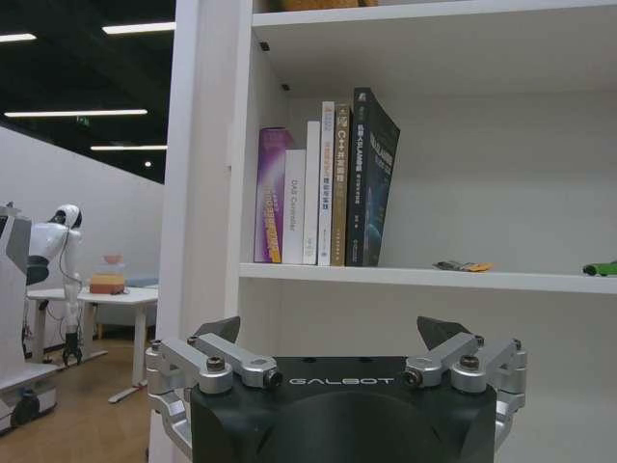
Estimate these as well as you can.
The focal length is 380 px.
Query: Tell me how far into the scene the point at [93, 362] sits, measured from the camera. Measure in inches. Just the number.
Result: 136.3
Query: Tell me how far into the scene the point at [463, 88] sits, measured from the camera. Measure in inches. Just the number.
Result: 26.4
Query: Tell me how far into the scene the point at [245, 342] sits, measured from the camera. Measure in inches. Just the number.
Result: 21.2
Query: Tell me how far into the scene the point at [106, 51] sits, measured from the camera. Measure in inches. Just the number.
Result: 179.6
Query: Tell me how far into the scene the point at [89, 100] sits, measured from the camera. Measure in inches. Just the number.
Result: 243.5
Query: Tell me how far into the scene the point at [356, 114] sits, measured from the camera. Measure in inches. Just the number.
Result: 21.4
